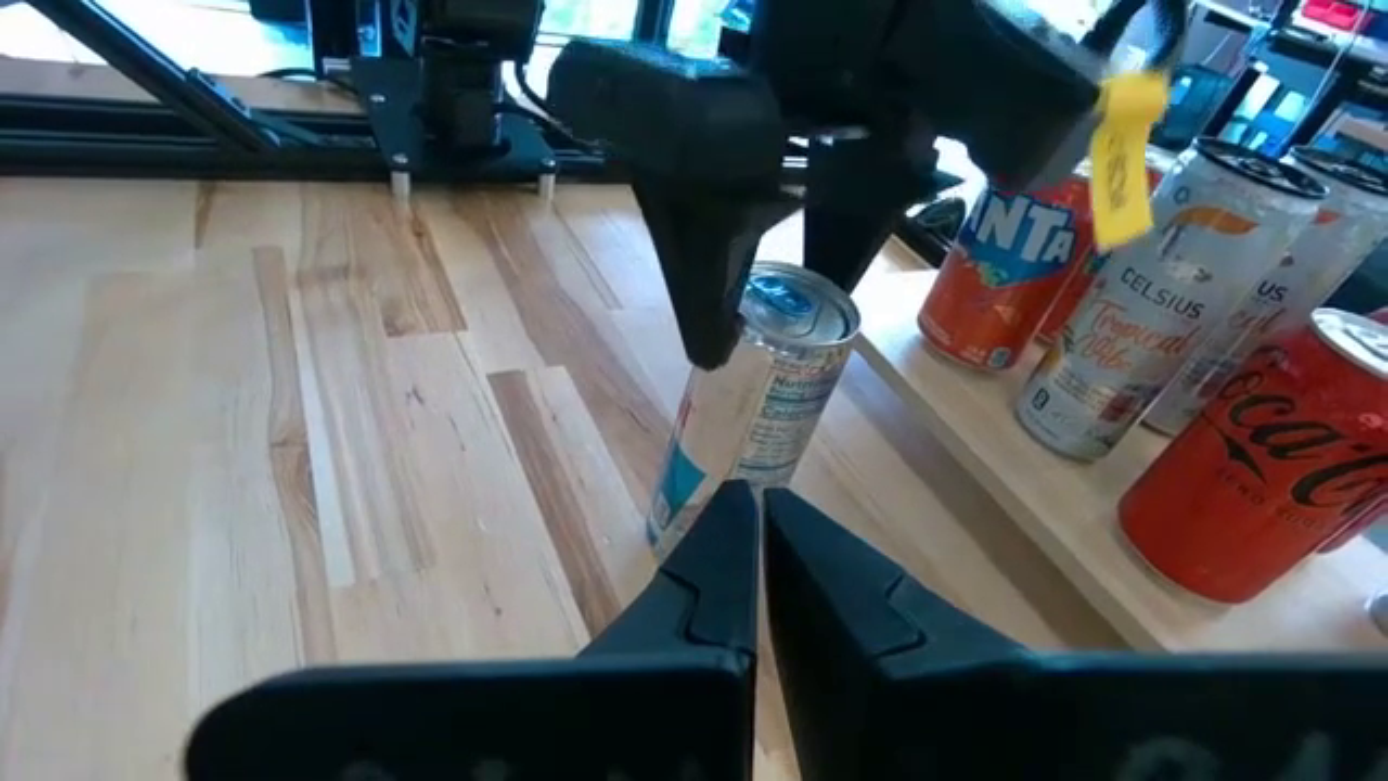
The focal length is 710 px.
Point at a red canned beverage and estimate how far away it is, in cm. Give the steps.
Pixel: (1013, 252)
Opposite edges: (962, 235), (1057, 290)
Size in the image = √((1057 − 962)² + (290 − 235)²) = 110 px
Actual size ≈ 5.8 cm
Depth = focal length × actual size / size in the image = 710 × 5.8 / 110 = 37.4 cm
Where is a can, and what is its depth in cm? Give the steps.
Pixel: (1237, 202)
Opposite edges: (1109, 262), (1206, 332)
Size in the image = √((1206 − 1109)² + (332 − 262)²) = 120 px
Actual size ≈ 5.1 cm
Depth = focal length × actual size / size in the image = 710 × 5.1 / 120 = 30.2 cm
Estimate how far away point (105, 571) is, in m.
0.25
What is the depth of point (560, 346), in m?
0.42
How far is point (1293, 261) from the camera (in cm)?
33.6
